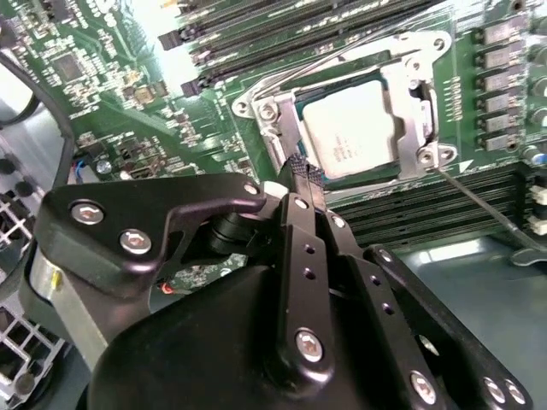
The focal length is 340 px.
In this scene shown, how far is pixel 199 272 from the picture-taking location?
0.765 feet

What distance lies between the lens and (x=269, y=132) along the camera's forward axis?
17.1 centimetres

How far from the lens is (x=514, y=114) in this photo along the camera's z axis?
16.3cm

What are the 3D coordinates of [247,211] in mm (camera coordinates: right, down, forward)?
(-8, 3, 107)

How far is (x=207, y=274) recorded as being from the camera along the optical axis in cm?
23.3

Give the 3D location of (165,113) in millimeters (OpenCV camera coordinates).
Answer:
(-55, -46, 173)

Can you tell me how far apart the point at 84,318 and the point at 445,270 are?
0.19 m

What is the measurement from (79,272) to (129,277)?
0.038ft

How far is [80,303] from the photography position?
6.6 centimetres

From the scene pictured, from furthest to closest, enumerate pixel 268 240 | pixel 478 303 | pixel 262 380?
pixel 478 303 > pixel 268 240 > pixel 262 380

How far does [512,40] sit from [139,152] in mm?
186

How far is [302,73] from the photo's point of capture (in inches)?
6.17

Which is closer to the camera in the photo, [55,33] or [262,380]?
[262,380]

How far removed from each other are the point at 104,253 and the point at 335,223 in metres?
0.08

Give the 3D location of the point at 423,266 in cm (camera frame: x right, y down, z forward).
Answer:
(9.3, 3.9, 20.6)

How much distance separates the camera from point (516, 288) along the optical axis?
0.18 metres

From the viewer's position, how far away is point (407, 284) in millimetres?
107

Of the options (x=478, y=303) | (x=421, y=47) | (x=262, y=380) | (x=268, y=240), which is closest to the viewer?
(x=262, y=380)

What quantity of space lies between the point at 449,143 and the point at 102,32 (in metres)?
0.18

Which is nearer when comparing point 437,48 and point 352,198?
point 437,48

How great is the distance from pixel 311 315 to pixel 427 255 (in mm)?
167

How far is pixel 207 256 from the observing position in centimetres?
10.5
